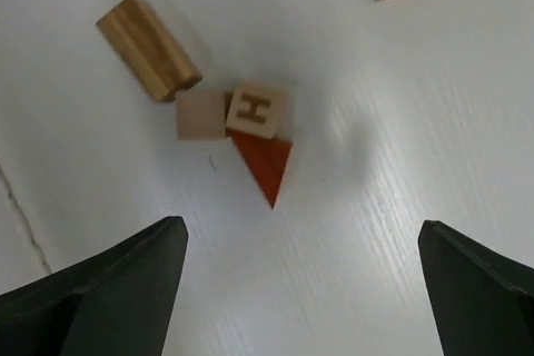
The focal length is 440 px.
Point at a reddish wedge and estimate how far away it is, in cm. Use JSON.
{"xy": [266, 166], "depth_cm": 27.0}
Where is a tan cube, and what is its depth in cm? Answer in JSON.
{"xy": [200, 115], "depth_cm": 26.5}
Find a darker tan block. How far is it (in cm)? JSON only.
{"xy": [148, 48], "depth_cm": 26.0}
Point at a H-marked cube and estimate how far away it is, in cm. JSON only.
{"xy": [256, 110], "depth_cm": 26.4}
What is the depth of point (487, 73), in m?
0.287
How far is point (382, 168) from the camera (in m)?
0.297
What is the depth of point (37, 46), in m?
0.288
